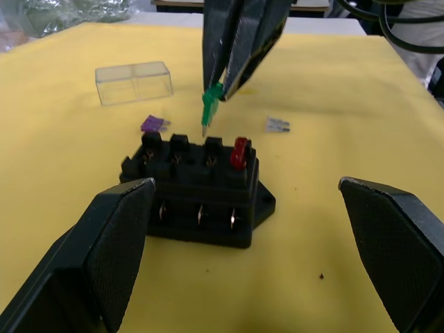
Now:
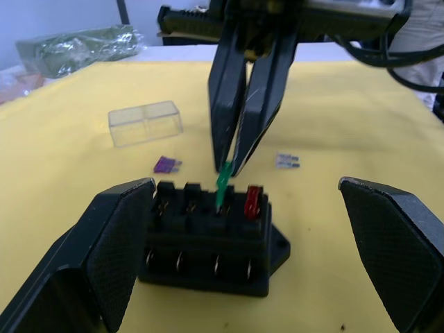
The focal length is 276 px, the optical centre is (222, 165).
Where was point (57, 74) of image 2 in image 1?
[42, 33]
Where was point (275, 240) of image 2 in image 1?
[260, 195]
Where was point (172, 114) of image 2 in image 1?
[162, 73]
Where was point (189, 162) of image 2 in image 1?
[177, 121]
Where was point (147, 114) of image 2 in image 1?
[136, 72]
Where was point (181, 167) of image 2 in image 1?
[169, 126]
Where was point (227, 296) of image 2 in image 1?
[209, 247]
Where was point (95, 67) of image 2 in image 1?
[83, 28]
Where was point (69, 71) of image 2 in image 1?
[56, 31]
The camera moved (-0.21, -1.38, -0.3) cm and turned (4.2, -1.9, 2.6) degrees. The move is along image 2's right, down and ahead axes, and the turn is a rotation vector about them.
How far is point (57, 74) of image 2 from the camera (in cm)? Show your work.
Match in image 1: (42, 33)
Lens distortion: small
Corrected for the turn = (42, 33) rotated by (-4.2, 1.9, -2.6) degrees = (55, 67)
Disparity in y = 67 − 74 = -7 px, too small to triangulate
Estimated depth ≈ 54.5 cm
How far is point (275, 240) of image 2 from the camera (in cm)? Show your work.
Match in image 1: (260, 195)
Lens distortion: small
Corrected for the turn = (260, 195) rotated by (-4.2, 1.9, -2.6) degrees = (272, 214)
Disparity in y = 214 − 240 = -26 px
Pixels from centre = 214 − 165 = 49 px
Depth = (focal length × move down − pixels from centre × move ahead) ÷ disparity = (276 × (-1.38) − 49 × (-0.3)) ÷ (-26) = (-380.88 − (-14.7)) ÷ (-26) = -366.18 ÷ (-26) = 14.1 cm
